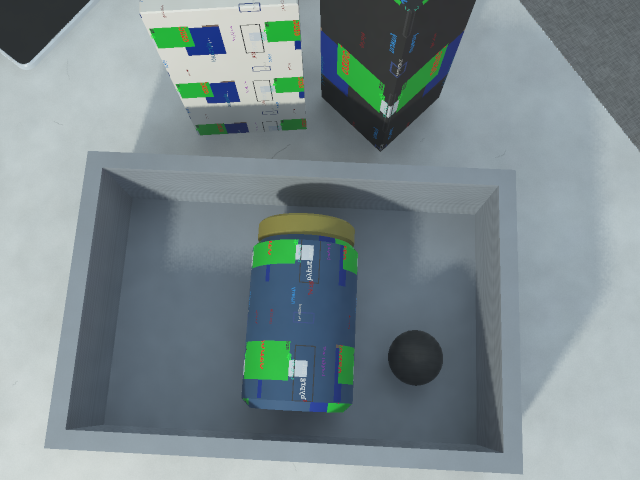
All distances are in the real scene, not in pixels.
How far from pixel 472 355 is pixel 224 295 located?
0.196 m

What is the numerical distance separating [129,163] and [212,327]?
0.138m

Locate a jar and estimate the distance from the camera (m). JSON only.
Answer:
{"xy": [301, 315], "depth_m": 0.412}

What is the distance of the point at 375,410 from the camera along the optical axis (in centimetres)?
47.1

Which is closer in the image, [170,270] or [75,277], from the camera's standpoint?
[75,277]

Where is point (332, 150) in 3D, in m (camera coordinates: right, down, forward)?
(0.010, -0.074, 0.524)

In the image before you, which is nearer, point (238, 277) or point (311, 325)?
point (311, 325)

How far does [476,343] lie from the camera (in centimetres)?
48.1

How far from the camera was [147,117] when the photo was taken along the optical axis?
1.747 feet

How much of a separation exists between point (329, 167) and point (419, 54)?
9.7 cm

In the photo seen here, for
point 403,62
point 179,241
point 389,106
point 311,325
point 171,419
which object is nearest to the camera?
point 403,62

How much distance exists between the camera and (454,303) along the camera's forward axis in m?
0.490

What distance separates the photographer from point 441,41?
0.414 metres

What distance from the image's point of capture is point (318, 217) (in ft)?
1.418

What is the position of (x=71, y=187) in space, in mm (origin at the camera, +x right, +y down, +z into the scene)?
(-204, -43, 518)

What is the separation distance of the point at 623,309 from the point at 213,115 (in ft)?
1.156

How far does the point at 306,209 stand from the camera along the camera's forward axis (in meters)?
0.509

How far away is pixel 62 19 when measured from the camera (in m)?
0.546
